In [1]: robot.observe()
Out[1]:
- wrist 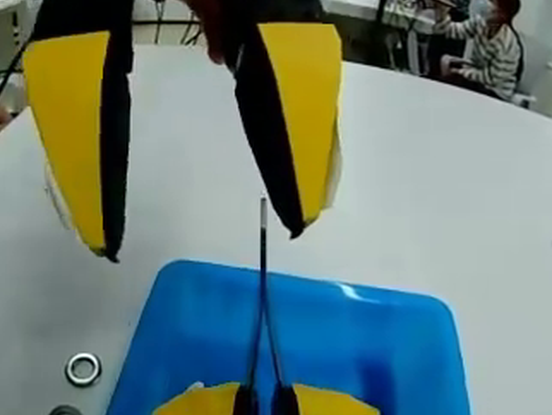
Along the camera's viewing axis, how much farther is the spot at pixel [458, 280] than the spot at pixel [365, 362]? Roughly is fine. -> Approximately 6 cm
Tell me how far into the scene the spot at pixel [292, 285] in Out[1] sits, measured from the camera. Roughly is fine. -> Approximately 14 cm
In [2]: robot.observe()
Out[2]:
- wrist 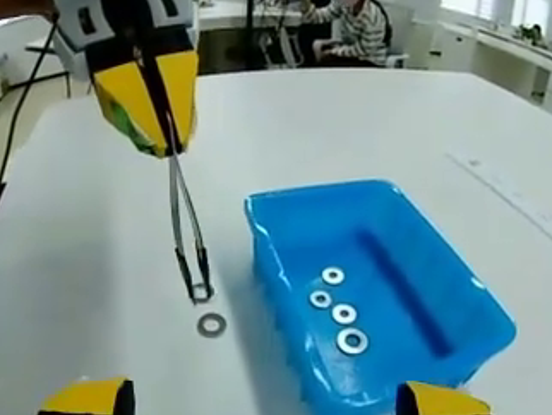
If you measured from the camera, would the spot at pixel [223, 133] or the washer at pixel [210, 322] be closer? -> The washer at pixel [210, 322]
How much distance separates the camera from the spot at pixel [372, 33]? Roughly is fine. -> Approximately 191 cm
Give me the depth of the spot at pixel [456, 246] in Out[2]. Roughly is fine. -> Approximately 31 cm
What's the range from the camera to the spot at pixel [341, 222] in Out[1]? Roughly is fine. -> Approximately 26 cm
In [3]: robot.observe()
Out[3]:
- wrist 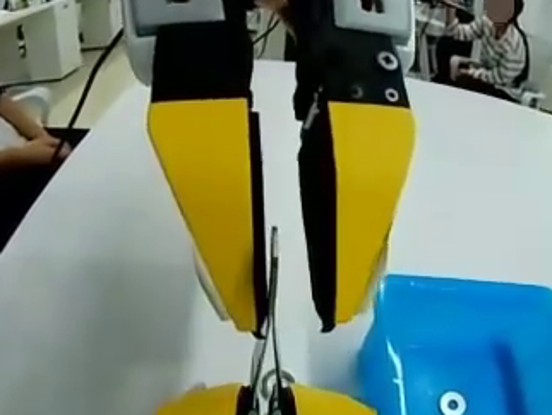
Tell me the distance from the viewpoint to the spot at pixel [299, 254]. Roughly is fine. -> Approximately 25 cm
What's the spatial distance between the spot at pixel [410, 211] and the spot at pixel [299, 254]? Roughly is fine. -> Approximately 12 cm
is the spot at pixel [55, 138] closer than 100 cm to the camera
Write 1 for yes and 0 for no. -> 1
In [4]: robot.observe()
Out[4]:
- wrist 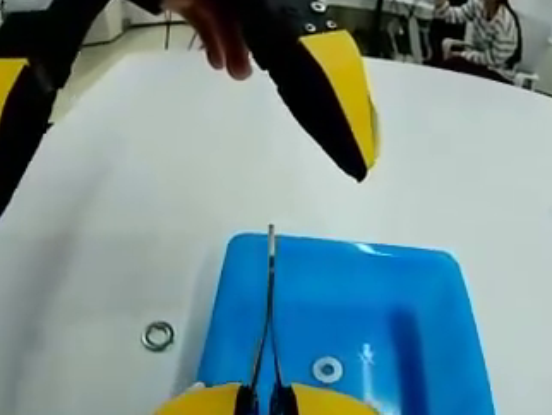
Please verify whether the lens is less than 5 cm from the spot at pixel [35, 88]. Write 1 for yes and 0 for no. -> 0
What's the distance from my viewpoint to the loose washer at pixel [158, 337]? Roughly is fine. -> Approximately 19 cm
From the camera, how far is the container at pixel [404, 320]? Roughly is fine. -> Approximately 20 cm
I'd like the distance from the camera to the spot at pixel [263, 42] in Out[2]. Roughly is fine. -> Approximately 229 cm
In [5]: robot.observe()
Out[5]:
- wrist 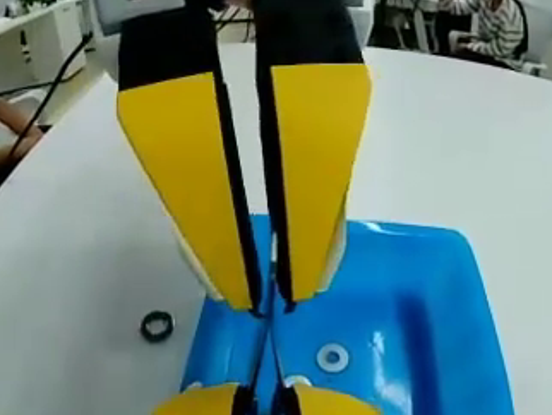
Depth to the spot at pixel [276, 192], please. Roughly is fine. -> Approximately 7 cm
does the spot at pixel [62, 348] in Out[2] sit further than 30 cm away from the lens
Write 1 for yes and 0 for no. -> 0
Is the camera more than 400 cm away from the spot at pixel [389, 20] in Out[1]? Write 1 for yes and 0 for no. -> 0
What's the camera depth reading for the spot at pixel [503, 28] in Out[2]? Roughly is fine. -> Approximately 429 cm
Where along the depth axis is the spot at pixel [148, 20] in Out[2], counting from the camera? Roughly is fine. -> Approximately 17 cm
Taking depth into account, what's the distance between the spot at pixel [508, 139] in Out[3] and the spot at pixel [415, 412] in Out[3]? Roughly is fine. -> Approximately 48 cm
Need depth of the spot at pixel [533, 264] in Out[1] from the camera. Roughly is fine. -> Approximately 25 cm
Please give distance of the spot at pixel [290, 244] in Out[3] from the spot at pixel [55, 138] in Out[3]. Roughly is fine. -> Approximately 74 cm
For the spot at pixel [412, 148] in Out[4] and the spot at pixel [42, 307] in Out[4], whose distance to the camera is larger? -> The spot at pixel [412, 148] in Out[4]
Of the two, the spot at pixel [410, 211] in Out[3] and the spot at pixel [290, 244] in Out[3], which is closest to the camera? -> The spot at pixel [290, 244] in Out[3]
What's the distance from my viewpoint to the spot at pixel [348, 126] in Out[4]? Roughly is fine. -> Approximately 10 cm
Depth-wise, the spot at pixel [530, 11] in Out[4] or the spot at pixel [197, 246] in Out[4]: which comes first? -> The spot at pixel [197, 246] in Out[4]
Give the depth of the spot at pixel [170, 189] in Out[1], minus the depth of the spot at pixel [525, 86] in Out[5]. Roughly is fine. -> -29 cm
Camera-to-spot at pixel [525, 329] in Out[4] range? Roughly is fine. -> Approximately 20 cm
